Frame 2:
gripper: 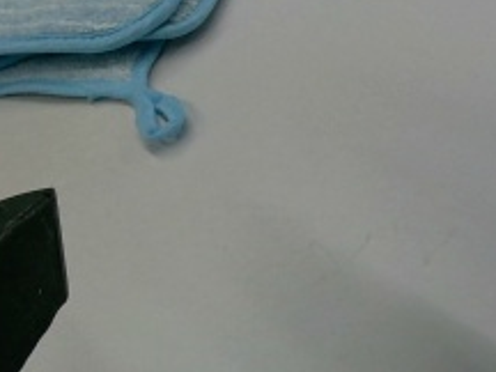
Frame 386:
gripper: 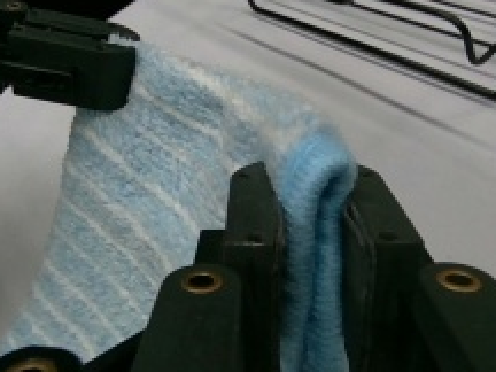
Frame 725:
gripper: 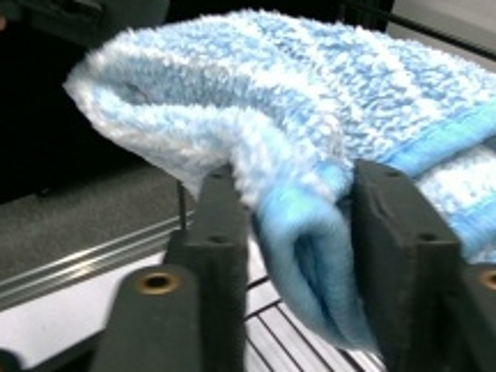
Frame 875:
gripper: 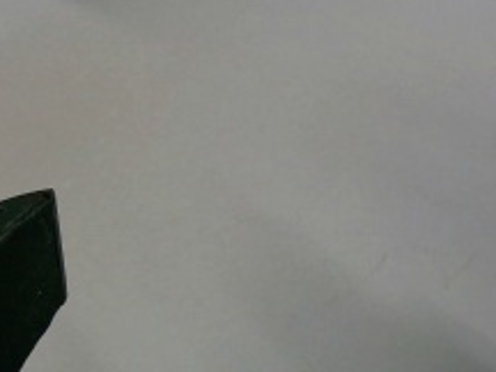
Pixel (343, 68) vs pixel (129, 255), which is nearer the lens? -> pixel (129, 255)
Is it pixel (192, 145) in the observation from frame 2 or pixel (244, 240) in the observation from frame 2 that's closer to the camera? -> pixel (244, 240) in the observation from frame 2
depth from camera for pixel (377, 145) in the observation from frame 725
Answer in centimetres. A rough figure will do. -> approximately 11 cm
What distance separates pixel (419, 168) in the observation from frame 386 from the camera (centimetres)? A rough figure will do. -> approximately 23 cm
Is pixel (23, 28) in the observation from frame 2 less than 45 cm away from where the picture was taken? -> yep
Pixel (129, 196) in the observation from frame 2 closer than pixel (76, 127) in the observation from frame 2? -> yep
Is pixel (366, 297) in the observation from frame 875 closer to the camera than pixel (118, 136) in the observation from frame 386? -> yep
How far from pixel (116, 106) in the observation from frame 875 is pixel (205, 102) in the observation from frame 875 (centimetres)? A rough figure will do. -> approximately 4 cm
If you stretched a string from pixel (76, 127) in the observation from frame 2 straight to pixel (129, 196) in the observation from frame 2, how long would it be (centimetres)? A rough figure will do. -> approximately 6 cm
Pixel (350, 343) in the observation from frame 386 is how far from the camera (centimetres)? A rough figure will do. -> approximately 8 cm
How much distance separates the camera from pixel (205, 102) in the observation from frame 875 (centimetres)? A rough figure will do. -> approximately 21 cm
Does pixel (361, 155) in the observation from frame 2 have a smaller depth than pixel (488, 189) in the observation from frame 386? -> yep
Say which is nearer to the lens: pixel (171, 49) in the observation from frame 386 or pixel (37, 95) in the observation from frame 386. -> pixel (37, 95) in the observation from frame 386
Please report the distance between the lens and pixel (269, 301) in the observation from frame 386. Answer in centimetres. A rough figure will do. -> approximately 8 cm
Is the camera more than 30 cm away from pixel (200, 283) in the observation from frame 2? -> nope
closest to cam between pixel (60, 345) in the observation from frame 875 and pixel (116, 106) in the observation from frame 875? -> pixel (60, 345) in the observation from frame 875
